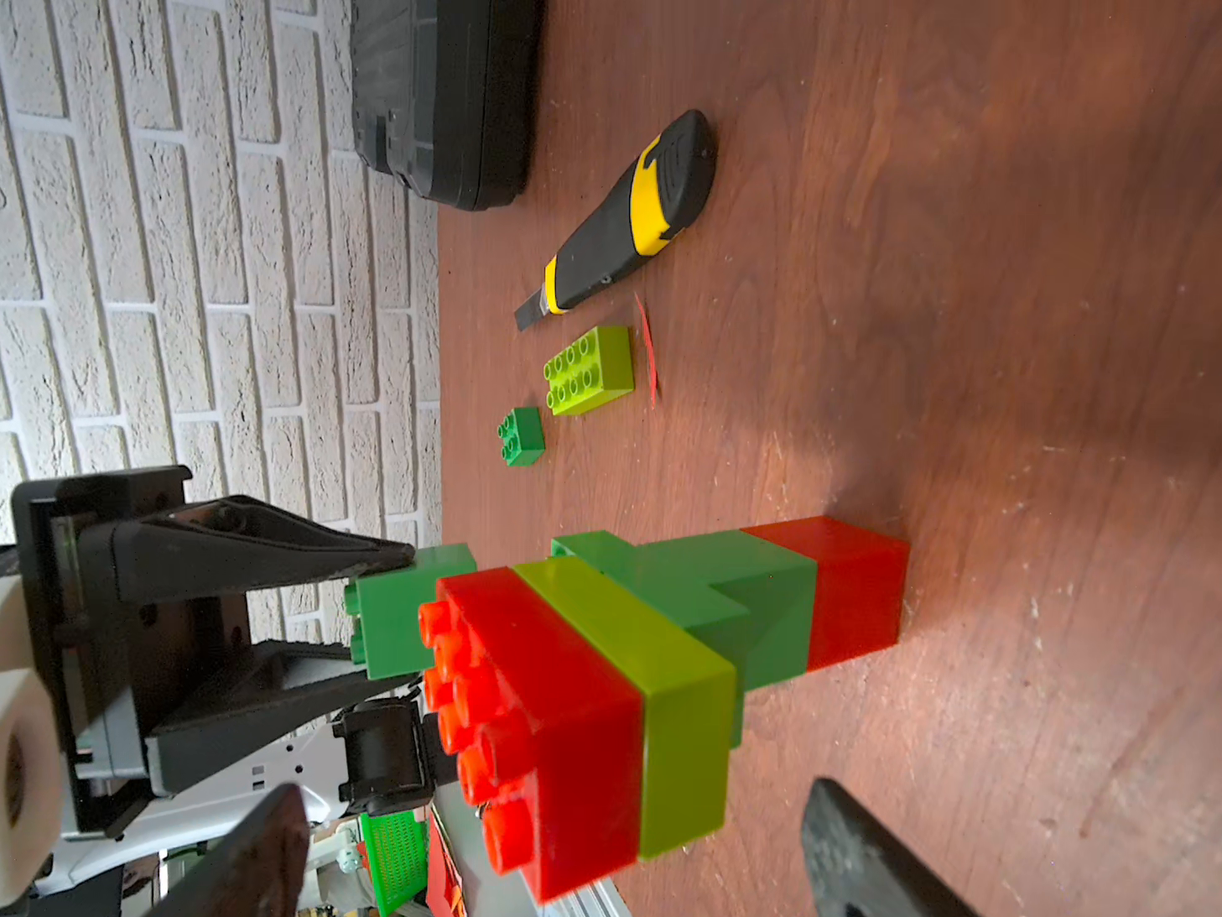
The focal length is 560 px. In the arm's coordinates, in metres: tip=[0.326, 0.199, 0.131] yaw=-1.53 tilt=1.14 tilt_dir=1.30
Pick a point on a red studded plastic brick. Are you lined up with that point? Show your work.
Red studded plastic brick: at (532, 700)
Where the gripper would land if it went straight down: (983, 663)
Gap right in the picture ≈ 0.000 m
Gap up in the picture ≈ 0.021 m (as if seen from straight overhead; perspective puts the point's pixel below the landing spot)
Picture right, in the arm's axes = (cos(yaw), sin(yaw)) = (cos(-1.53), sin(-1.53)) = (0.041, -0.999)
Picture up, in the arm's axes = (-sin(yaw), cos(yaw)) = (0.999, 0.041)
Move = gap right × picture right + gap up × picture up = 0.000 × (0.041, -0.999) + 0.021 × (0.999, 0.041) = (0.021, 0.001) m
New position = tip + move = (0.326, 0.199) + (0.021, 0.001) = (0.347, 0.200) m
Length of the move = √(0.021² + 0.001²) = 0.021 m
Lined up (within 0.02 m)? 0.021 ≥ 0.02, so no
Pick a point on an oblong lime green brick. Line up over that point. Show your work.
Oblong lime green brick: at (683, 676)
Where the gripper would land if it went straight down: (983, 663)
Gap right in the picture ≈ 0.005 m (as if seen from straight overhead; perspective puts the point's pixel left of the landing spot)
Gap up in the picture ≈ 0.022 m (as if seen from straight overhead; perspective puts the point's pixel below the landing spot)
Picture right, in the arm's axes = (cos(yaw), sin(yaw)) = (cos(-1.53), sin(-1.53)) = (0.041, -0.999)
Picture up, in the arm's axes = (-sin(yaw), cos(yaw)) = (0.999, 0.041)
Move = gap right × picture right + gap up × picture up = 0.005 × (0.041, -0.999) + 0.022 × (0.999, 0.041) = (0.022, -0.004) m
New position = tip + move = (0.326, 0.199) + (0.022, -0.004) = (0.348, 0.195) m
Length of the move = √(0.022² + (-0.004)²) = 0.022 m
Lined up to begin with (within 0.02 m)? 0.022 ≥ 0.02, so no
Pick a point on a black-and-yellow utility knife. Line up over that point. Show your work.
Black-and-yellow utility knife: at (655, 200)
Where the gripper would land if it went straight down: (983, 663)
Gap right in the picture ≈ -0.131 m
Gap up in the picture ≈ 0.135 m
Picture right, in the arm's axes = (cos(yaw), sin(yaw)) = (cos(-1.53), sin(-1.53)) = (0.041, -0.999)
Picture up, in the arm's axes = (-sin(yaw), cos(yaw)) = (0.999, 0.041)
Move = gap right × picture right + gap up × picture up = -0.131 × (0.041, -0.999) + 0.135 × (0.999, 0.041) = (0.129, 0.136) m
New position = tip + move = (0.326, 0.199) + (0.129, 0.136) = (0.455, 0.335) m
Length of the move = √(0.129² + 0.136²) = 0.187 m
Lined up to begin with (within 0.02 m)? 0.187 ≥ 0.02, so no
